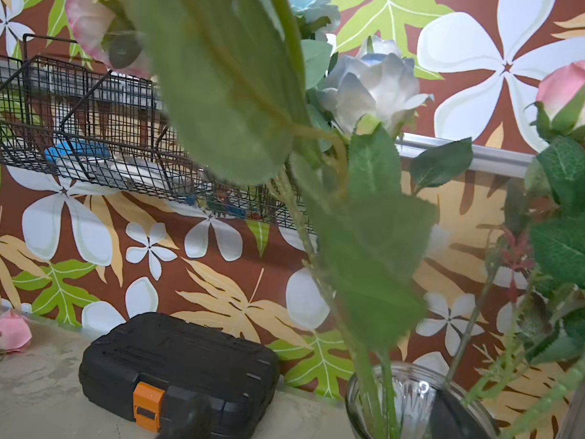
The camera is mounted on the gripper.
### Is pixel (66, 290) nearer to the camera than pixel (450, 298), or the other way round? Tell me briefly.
In the comparison between pixel (450, 298) and pixel (66, 290), the closer to the camera is pixel (450, 298).

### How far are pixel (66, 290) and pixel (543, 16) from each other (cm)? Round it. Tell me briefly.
The 3D distance between pixel (66, 290) and pixel (543, 16) comes to 85 cm.

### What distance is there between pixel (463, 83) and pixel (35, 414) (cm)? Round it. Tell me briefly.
The straight-line distance between pixel (463, 83) and pixel (35, 414) is 67 cm.

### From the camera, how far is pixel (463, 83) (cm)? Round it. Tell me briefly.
Pixel (463, 83) lies at roughly 41 cm from the camera.

